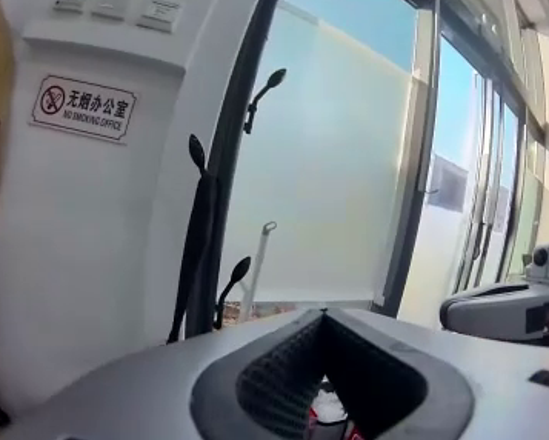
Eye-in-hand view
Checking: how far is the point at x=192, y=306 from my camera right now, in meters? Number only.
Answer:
0.332
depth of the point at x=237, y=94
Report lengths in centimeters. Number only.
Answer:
29.6
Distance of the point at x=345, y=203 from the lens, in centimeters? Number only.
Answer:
102.3
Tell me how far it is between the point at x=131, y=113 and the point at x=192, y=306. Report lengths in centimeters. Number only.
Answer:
42.3
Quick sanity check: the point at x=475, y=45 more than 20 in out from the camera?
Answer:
Yes
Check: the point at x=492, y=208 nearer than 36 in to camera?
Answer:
No
